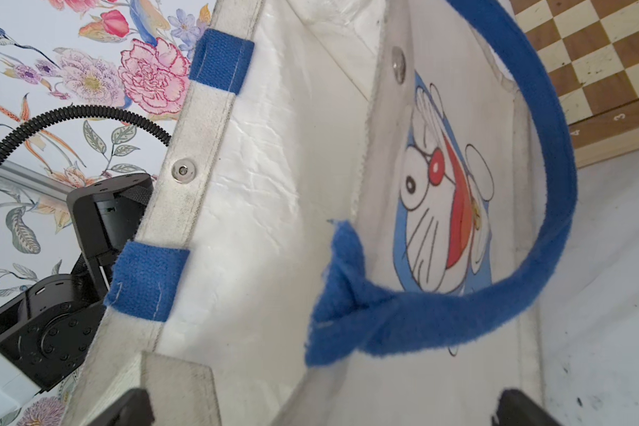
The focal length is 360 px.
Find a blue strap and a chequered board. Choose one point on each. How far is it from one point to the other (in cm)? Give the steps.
Blue strap: pixel (221, 59), depth: about 24.6 cm
Chequered board: pixel (625, 28), depth: about 26.0 cm
Gap in the image plane: about 29.3 cm
Depth gap = 26.0 - 24.6 = 1.4 cm
Total distance = sqrt(gap in the image plane^2 + depth gap^2) = sqrt(29.3^2 + 1.4^2) = 29.3 cm
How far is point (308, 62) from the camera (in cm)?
27.1
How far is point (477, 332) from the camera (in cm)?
11.8
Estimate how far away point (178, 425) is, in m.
0.127
